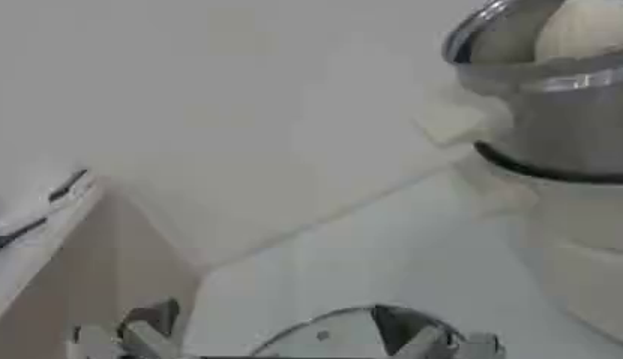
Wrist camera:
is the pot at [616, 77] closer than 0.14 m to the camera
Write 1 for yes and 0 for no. 0
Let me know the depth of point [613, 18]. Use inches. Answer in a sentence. Point [613, 18] lies at roughly 16.4 in from the camera.
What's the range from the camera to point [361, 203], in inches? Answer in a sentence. Point [361, 203] appears at a camera distance of 28.6 in.
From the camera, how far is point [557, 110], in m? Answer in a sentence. The estimated depth of point [557, 110] from the camera is 0.283 m.
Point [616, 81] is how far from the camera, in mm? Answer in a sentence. Seen from the camera, point [616, 81] lies at a depth of 254 mm.
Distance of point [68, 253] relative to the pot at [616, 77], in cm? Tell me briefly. Straight-line distance, the pot at [616, 77] to point [68, 253]: 74.1 cm.
